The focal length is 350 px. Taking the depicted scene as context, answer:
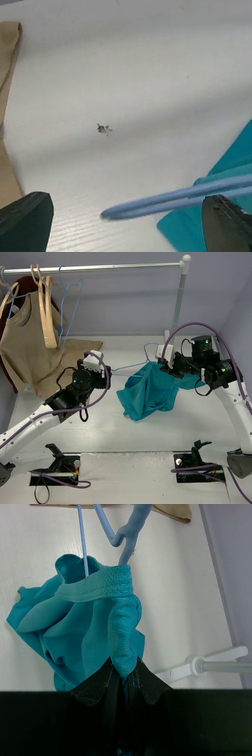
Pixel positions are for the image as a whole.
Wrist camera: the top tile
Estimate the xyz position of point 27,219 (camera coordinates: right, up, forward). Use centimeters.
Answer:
(-3.4, -3.2, 11.9)

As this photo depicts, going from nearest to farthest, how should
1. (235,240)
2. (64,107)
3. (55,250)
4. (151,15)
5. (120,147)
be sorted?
1. (235,240)
2. (55,250)
3. (120,147)
4. (64,107)
5. (151,15)

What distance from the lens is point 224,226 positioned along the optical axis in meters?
0.11

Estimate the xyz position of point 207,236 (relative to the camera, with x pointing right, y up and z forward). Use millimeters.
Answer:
(33, -45, 137)

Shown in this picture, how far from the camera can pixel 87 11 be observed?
1.812 feet

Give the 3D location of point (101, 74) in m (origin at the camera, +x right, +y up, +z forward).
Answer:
(-0.033, 0.070, 0.492)

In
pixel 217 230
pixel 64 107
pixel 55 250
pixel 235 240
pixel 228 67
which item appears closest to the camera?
pixel 235 240

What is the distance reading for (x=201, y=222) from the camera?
0.36m

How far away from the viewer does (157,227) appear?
380 millimetres

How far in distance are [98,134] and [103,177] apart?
0.193ft

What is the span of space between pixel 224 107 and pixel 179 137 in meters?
0.08

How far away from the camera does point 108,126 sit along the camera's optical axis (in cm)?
45.1

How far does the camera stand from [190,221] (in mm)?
370

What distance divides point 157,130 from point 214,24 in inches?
8.16

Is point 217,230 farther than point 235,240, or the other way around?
point 217,230

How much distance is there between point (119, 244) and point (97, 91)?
0.678 feet

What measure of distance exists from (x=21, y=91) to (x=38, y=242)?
375 millimetres

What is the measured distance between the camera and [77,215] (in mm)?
393

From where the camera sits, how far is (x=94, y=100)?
471mm

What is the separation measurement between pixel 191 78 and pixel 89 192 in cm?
21.3

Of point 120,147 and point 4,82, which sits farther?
point 4,82

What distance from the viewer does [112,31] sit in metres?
0.53

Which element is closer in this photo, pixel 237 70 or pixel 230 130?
pixel 230 130
